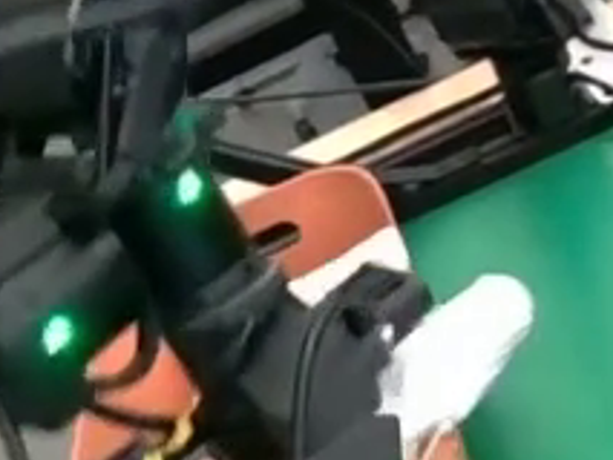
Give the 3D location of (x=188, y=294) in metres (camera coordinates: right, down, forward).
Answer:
(-0.046, 0.027, 0.391)

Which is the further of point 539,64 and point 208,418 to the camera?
point 539,64

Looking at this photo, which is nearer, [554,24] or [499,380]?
[499,380]

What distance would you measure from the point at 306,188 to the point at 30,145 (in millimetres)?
238

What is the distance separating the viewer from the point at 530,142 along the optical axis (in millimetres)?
698

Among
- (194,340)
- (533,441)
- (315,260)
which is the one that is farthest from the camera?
(315,260)

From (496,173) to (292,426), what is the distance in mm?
374

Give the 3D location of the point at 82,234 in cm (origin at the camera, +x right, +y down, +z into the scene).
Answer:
(-8.1, 0.2, 36.9)

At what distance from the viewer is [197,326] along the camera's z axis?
1.282 feet

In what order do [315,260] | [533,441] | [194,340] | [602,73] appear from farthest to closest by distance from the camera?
1. [602,73]
2. [315,260]
3. [533,441]
4. [194,340]

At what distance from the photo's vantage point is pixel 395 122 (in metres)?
0.82

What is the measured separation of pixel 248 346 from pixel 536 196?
0.34 metres

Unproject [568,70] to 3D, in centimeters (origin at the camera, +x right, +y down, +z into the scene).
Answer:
(20.0, -12.2, 69.5)

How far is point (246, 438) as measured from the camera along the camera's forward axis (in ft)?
1.35

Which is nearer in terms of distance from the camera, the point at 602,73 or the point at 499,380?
the point at 499,380

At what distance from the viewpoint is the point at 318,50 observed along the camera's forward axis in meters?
1.03

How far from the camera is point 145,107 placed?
0.37 metres

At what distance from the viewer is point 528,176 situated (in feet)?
2.27

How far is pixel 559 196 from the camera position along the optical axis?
657mm

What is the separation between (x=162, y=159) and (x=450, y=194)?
37.7cm

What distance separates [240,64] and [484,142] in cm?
35.7

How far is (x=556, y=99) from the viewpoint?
69.0 cm

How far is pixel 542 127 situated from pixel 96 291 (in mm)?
434
